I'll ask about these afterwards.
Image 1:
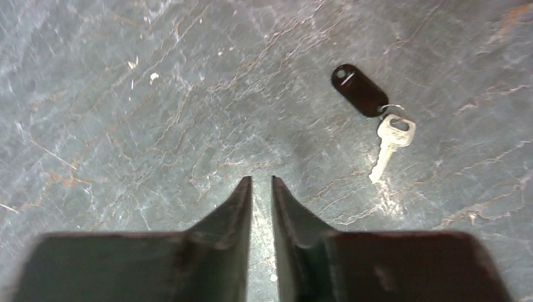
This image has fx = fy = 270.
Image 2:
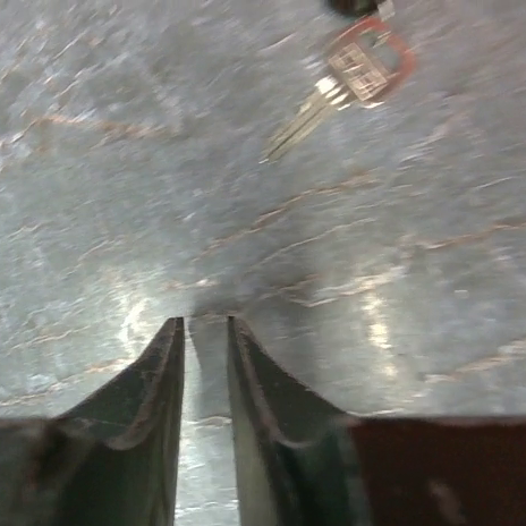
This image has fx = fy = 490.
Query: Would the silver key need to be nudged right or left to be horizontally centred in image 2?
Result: left
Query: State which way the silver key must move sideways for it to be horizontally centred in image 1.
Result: left
